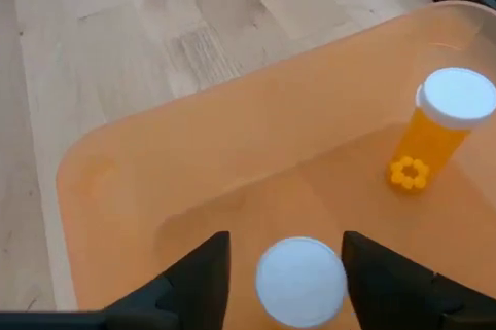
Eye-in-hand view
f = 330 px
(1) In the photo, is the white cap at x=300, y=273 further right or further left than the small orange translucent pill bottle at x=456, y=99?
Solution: left
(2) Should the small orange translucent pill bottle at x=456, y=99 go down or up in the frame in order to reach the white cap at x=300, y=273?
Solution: down
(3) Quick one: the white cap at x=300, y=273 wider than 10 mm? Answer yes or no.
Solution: yes
